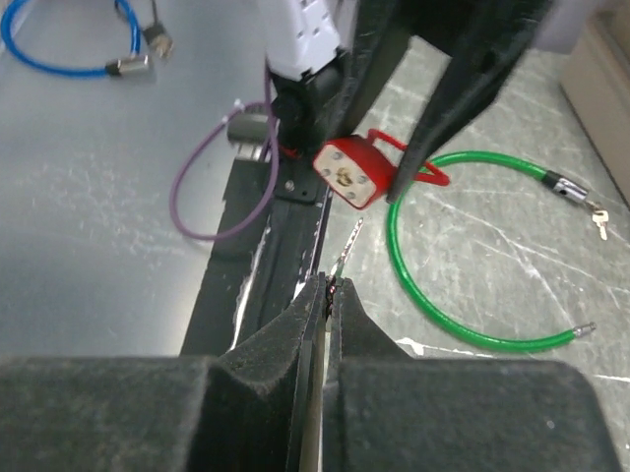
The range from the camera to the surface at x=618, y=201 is 21.6 inches.
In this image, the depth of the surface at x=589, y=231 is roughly 20.9 inches.
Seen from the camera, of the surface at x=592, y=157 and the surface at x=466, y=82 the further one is the surface at x=592, y=157.
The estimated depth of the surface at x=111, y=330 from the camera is 18.9 inches.
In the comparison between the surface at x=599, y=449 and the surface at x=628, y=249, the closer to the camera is the surface at x=599, y=449.
